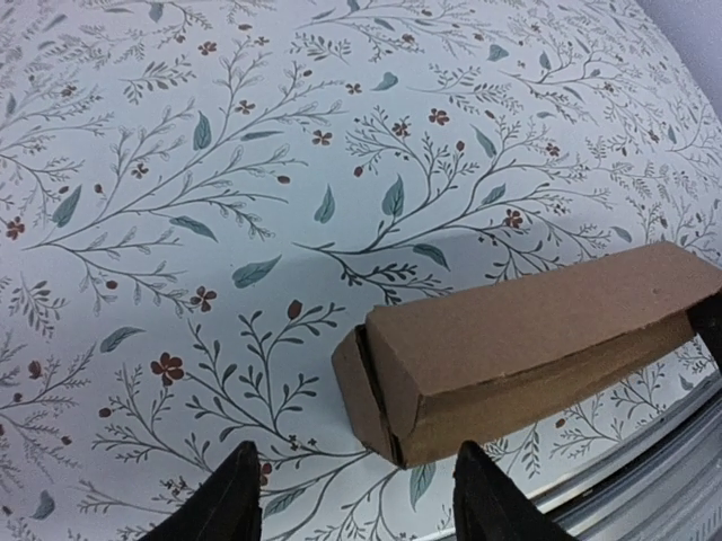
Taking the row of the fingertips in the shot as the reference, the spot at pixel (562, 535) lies below it.
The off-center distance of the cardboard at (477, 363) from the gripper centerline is 0.04 meters to the right.
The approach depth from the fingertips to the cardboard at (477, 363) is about 0.03 meters.
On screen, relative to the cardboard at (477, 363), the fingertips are lower.
